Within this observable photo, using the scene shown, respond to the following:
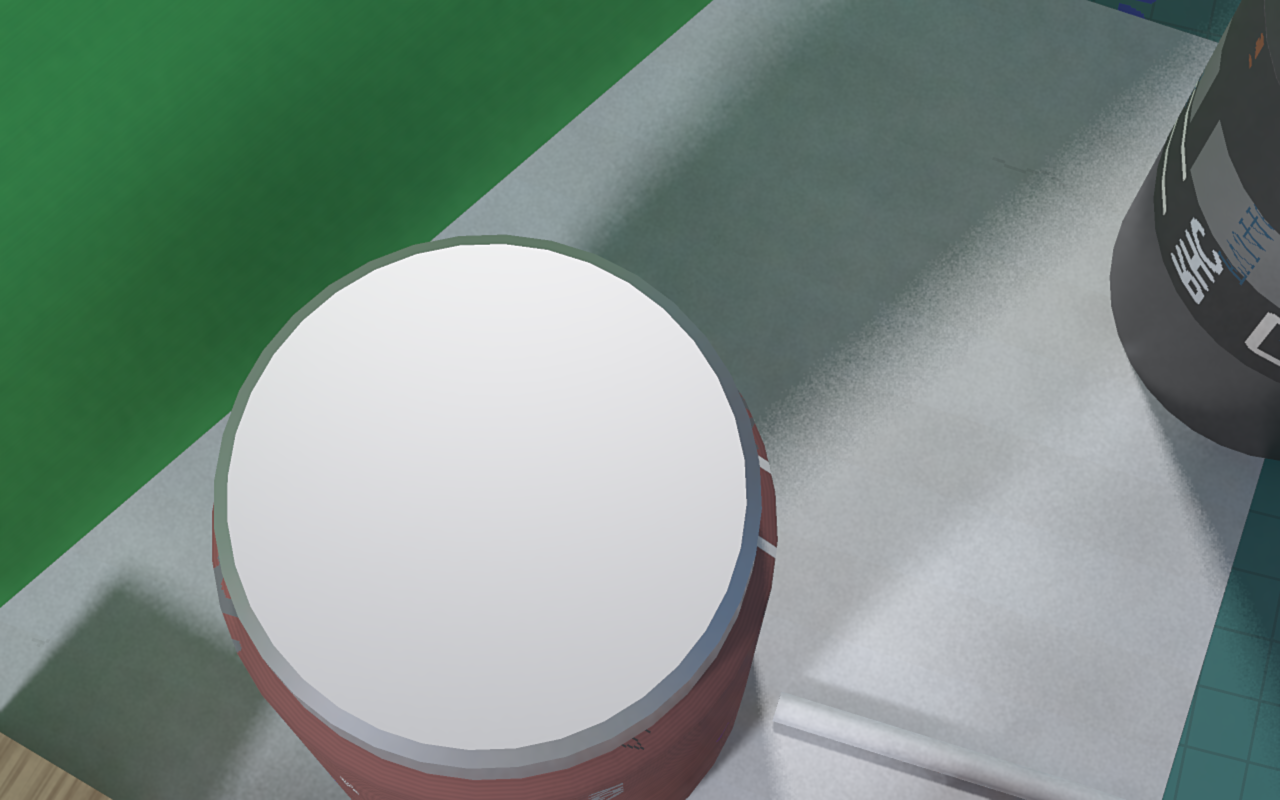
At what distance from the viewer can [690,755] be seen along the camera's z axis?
371 mm

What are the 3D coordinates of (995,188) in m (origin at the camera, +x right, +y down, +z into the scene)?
(0.061, -0.036, 0.459)

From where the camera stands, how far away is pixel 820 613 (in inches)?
17.28

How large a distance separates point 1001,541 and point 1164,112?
8.2 centimetres

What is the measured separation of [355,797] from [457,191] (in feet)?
0.355

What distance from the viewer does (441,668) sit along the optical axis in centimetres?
32.5

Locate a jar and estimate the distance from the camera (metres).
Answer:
[496, 529], 0.329 metres

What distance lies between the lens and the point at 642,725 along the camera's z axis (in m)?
0.330

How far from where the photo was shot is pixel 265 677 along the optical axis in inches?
13.50

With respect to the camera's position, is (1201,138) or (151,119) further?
(1201,138)

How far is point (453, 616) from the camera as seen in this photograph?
12.85 inches

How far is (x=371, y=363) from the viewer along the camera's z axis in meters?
0.335

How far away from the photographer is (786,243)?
0.456m

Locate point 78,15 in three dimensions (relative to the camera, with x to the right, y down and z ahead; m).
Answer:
(-0.063, -0.043, 0.299)

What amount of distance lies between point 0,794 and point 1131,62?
0.227m

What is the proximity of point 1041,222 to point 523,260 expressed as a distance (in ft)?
0.478

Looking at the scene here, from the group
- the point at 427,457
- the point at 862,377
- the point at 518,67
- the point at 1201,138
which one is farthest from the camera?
the point at 862,377

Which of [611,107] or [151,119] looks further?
[611,107]
